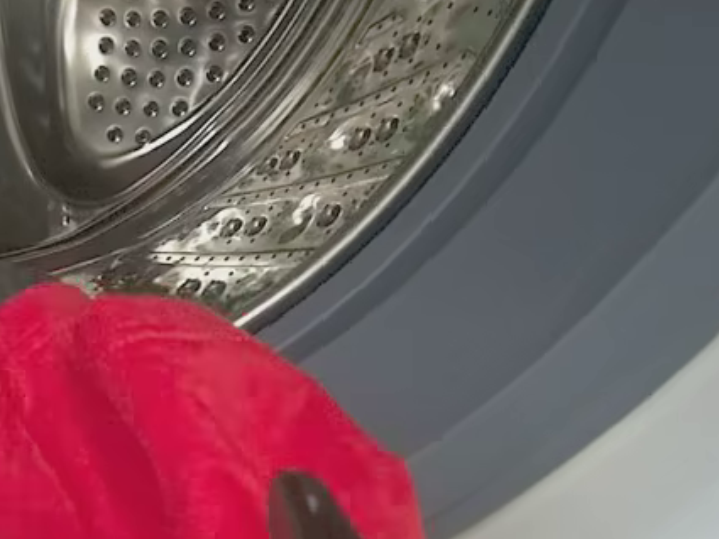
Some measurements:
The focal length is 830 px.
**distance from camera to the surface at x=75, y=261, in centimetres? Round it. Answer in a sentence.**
Relative to the camera, the surface at x=75, y=261 sits at a depth of 47 cm.

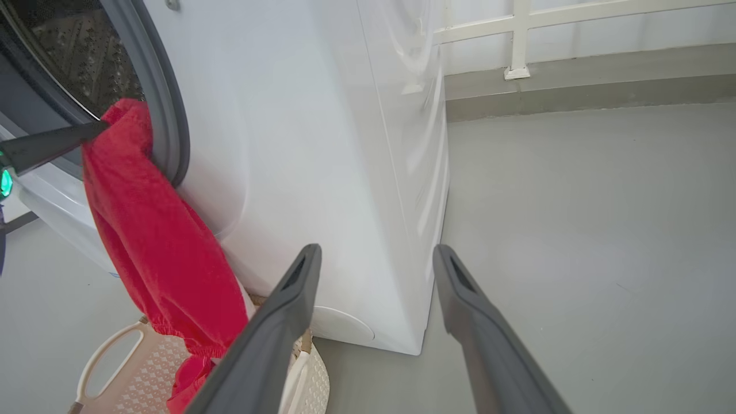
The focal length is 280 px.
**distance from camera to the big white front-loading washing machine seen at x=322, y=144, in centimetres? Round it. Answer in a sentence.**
Relative to the camera, the big white front-loading washing machine seen at x=322, y=144 sits at a depth of 19 cm.

